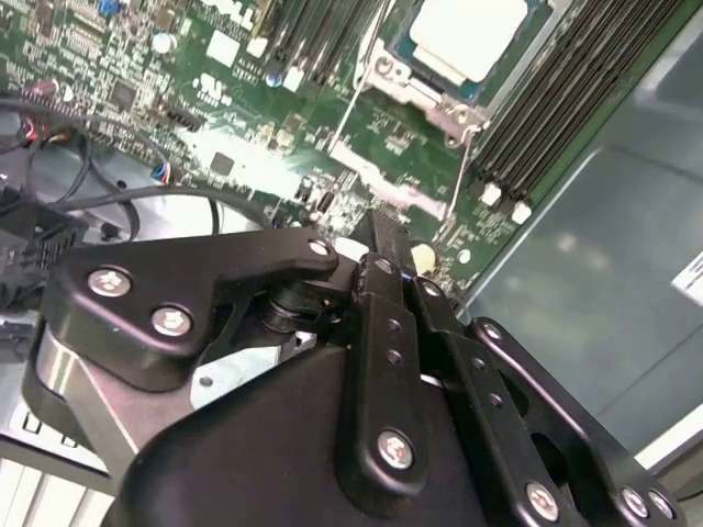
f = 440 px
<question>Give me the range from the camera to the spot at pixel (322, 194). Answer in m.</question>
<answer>0.235</answer>
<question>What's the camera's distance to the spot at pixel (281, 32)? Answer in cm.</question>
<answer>20.6</answer>
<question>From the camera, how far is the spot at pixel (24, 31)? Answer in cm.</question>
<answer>21.0</answer>
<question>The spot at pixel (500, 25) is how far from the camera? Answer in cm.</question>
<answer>20.2</answer>
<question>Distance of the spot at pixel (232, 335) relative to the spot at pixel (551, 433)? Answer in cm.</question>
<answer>7.7</answer>
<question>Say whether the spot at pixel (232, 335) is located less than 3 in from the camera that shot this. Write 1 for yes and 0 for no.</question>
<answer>0</answer>
